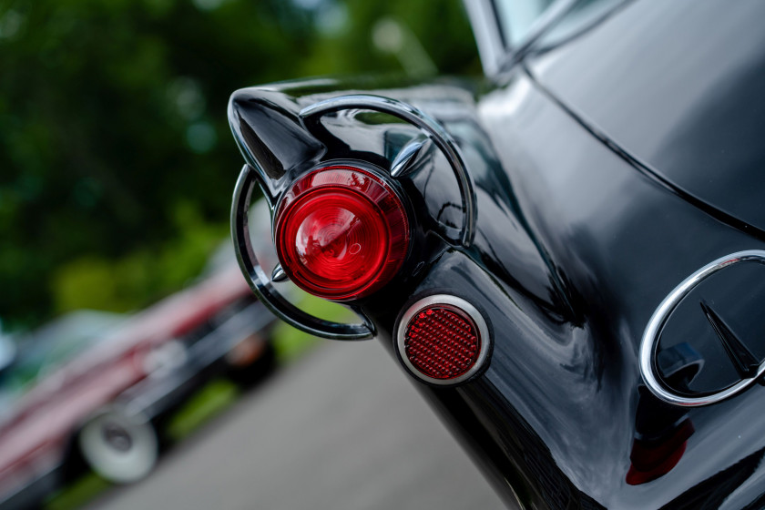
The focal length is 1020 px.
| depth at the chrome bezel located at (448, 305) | 878 millimeters. |
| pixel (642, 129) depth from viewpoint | 957 millimeters. |
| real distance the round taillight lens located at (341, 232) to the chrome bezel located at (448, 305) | 112 millimeters. |
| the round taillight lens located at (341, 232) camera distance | 866 millimeters. |
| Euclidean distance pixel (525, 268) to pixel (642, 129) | 178 millimeters. |
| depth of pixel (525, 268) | 916 millimeters. |
